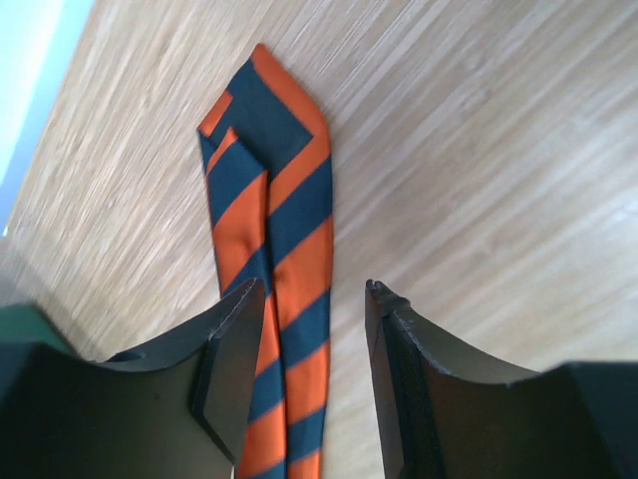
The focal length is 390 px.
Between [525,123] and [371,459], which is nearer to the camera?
[525,123]

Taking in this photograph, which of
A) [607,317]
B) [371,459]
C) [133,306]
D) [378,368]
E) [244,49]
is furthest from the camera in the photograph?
[133,306]

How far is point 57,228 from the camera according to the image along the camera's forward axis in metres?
0.25

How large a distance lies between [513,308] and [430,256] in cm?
3.6

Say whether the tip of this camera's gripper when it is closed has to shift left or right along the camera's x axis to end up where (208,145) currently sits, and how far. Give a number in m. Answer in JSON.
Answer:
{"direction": "left", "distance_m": 0.050}

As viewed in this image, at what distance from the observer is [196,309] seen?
217 mm

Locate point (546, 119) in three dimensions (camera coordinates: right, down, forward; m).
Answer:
(0.075, -0.040, 0.129)

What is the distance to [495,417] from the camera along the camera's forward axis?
0.05 metres

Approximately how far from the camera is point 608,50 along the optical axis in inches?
4.65

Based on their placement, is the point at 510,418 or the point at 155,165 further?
the point at 155,165

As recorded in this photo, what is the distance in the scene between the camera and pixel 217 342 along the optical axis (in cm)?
8.3

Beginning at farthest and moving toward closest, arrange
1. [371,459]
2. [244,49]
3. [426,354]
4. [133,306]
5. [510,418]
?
1. [133,306]
2. [371,459]
3. [244,49]
4. [426,354]
5. [510,418]

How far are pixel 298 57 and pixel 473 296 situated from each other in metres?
0.12

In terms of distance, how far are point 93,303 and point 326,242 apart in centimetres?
18.0

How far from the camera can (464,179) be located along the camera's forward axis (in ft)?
0.47

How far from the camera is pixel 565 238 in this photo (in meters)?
0.13

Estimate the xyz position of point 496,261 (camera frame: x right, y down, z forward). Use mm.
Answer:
(66, 9, 146)

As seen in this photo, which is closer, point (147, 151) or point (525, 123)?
point (525, 123)

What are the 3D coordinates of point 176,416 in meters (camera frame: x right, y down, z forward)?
(-0.022, 0.027, 0.059)

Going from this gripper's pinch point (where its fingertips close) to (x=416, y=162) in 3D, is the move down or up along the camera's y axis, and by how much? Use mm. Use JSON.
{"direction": "up", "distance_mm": 47}

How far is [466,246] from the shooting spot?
0.15m

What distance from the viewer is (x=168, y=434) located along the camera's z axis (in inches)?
2.36

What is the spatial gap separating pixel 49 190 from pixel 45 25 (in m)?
0.10

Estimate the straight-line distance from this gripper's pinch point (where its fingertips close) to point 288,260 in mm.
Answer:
33

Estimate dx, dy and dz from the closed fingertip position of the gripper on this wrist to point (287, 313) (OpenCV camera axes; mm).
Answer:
(-13, 17, 35)

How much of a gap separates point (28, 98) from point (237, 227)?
6.36 inches
